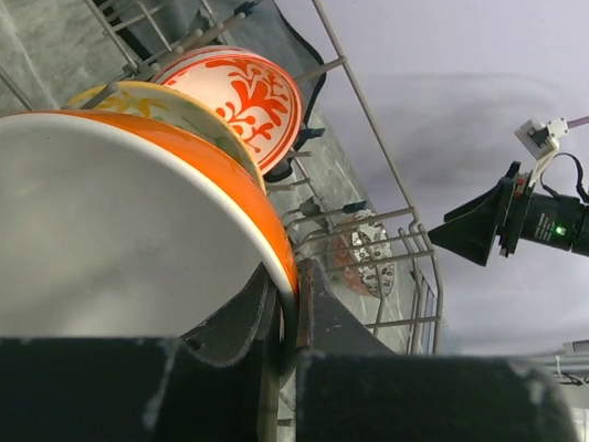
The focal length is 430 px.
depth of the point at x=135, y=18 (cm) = 36.7
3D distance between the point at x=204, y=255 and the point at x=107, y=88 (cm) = 10.0
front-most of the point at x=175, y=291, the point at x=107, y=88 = point at x=175, y=291
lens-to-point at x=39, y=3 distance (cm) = 30.9
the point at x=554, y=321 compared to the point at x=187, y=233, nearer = point at x=187, y=233
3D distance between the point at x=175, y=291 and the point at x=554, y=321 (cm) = 87.8
